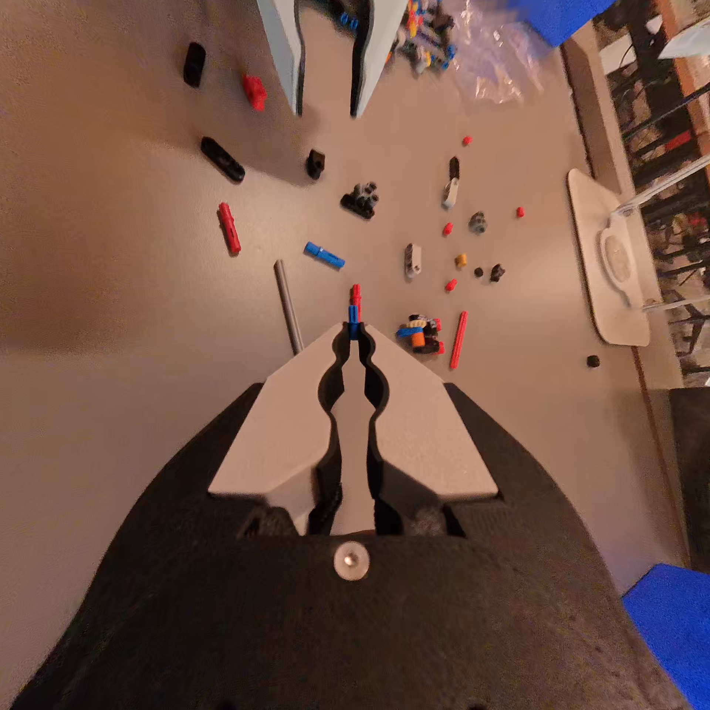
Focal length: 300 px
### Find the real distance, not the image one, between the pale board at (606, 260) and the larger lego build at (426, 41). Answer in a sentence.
From the pale board at (606, 260) to the larger lego build at (426, 41) it is 318 mm.

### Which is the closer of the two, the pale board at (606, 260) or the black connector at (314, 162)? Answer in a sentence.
For the pale board at (606, 260) versus the black connector at (314, 162), closer to the camera is the black connector.

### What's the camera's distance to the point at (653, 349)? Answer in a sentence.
The image puts the point at (653, 349) at a depth of 430 mm.

